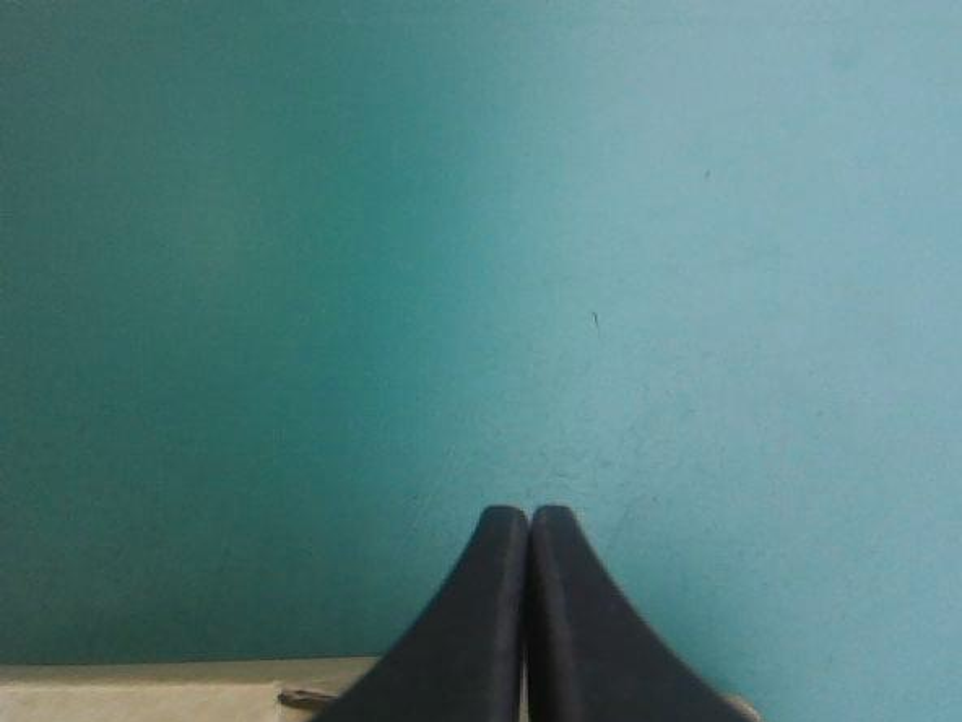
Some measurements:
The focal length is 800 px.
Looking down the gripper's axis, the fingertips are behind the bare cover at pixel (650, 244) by 10.7 in.
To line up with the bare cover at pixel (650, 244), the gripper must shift right.
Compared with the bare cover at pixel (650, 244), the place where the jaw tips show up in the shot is lower.
